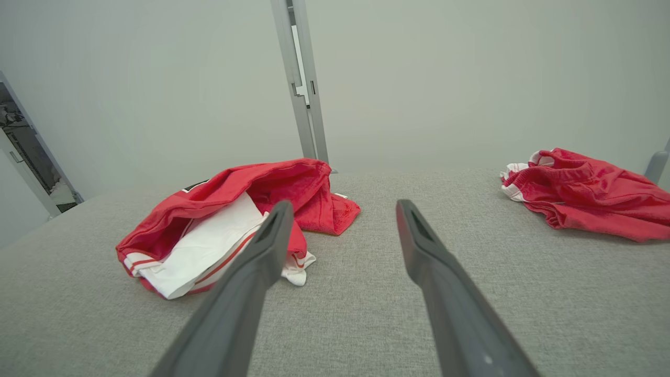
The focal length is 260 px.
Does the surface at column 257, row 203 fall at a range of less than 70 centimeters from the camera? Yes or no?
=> yes
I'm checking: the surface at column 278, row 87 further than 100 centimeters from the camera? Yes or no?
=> no
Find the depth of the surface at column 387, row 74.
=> 66.3 centimeters from the camera.
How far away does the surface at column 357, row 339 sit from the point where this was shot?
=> The depth is 20.2 centimeters.
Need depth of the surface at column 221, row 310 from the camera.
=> Looks like 6.2 centimeters.
